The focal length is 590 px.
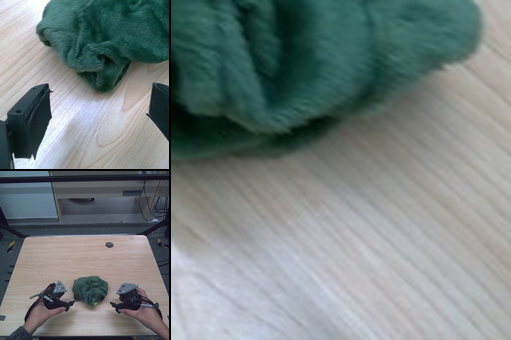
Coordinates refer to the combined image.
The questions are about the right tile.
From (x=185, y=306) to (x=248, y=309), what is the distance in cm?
1.6

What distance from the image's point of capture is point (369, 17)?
5.54 inches

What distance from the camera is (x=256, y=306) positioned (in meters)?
0.147

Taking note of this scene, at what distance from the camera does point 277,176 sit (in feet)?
0.544

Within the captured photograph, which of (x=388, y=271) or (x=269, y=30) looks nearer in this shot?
(x=269, y=30)

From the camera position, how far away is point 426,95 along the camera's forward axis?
193 millimetres

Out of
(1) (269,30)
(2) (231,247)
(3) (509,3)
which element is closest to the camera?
(1) (269,30)

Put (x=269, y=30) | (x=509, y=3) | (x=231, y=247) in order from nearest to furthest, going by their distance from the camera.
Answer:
(x=269, y=30) < (x=231, y=247) < (x=509, y=3)

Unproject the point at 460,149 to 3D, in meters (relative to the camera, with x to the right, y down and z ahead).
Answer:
(0.036, -0.006, 0.186)

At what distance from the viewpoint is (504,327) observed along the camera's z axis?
16.2cm

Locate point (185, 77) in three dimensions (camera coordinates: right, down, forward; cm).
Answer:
(-3.1, -1.8, 11.4)

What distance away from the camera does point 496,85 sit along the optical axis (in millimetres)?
201

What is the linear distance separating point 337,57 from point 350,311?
0.065 meters

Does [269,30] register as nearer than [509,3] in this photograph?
Yes

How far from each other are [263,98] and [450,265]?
0.246 ft

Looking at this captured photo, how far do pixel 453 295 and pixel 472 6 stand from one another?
0.248 ft

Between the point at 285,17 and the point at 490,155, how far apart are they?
0.278 ft

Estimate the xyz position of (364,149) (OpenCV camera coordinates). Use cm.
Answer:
(0.6, -0.6, 17.7)

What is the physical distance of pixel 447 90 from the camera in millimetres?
195

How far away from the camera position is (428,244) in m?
0.168

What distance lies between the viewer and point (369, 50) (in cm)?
13.9

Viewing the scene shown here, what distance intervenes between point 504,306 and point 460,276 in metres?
0.014
